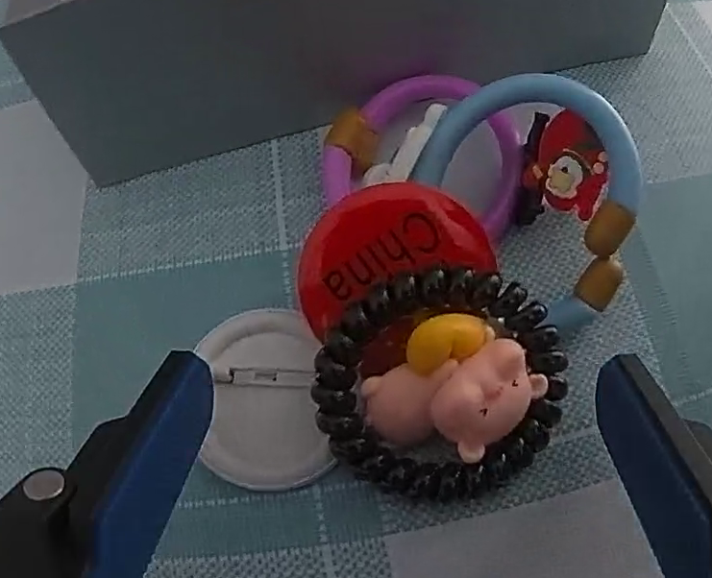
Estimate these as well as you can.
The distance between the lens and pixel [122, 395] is 0.135 metres.
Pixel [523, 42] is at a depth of 0.151 metres.
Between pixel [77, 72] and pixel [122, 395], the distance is 0.077 metres.
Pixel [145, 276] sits 0.148 metres from the camera.
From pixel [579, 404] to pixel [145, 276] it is 0.111 metres.
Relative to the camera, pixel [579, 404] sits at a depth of 0.127 metres.
